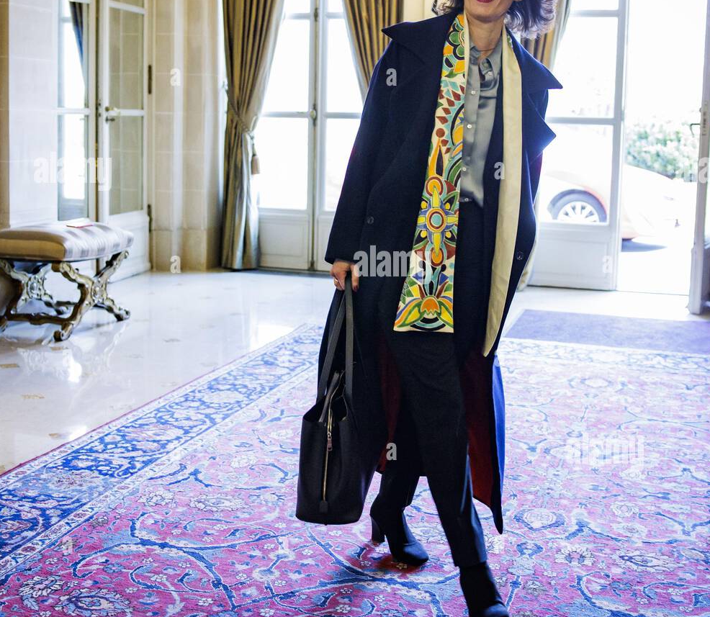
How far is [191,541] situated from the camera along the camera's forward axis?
3068mm

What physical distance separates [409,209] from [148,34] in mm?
6199

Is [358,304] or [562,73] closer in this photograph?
[358,304]

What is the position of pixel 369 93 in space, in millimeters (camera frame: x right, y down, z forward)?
(36, -553, 2624)

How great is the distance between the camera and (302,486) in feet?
8.21

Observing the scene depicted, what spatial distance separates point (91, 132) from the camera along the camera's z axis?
24.0 feet

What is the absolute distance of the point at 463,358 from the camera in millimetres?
2573

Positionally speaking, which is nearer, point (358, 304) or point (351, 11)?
point (358, 304)

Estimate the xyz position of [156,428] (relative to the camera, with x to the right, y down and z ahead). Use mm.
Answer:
(-804, 485, 4189)

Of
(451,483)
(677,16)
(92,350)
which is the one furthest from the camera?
(677,16)

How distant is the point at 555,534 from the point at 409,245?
1.18m

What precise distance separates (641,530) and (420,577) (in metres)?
0.80

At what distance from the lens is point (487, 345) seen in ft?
8.44

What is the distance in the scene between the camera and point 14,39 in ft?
19.6

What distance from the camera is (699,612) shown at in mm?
2612

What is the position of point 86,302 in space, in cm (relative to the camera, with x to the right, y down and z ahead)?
(-154, -3, 594)

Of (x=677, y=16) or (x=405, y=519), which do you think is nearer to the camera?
(x=405, y=519)

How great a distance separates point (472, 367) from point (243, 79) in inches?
248

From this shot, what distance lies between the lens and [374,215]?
2539 mm

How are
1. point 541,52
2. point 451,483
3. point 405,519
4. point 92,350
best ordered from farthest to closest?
point 541,52 > point 92,350 > point 405,519 > point 451,483

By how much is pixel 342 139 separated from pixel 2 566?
240 inches

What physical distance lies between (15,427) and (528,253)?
8.20 feet

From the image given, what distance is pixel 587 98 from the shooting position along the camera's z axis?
308 inches
